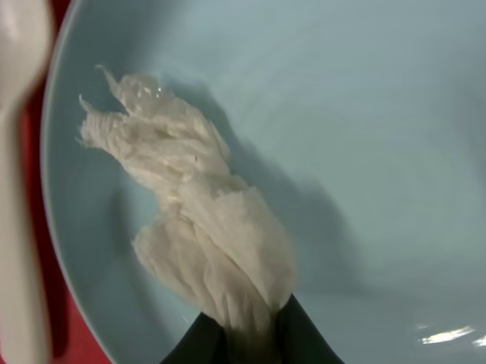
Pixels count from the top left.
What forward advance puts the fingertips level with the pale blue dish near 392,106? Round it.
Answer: Approx. 0.02m.
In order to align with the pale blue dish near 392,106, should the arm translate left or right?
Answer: Right, I think.
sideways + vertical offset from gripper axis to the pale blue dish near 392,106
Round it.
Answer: It's 0.04m right and 0.05m up.
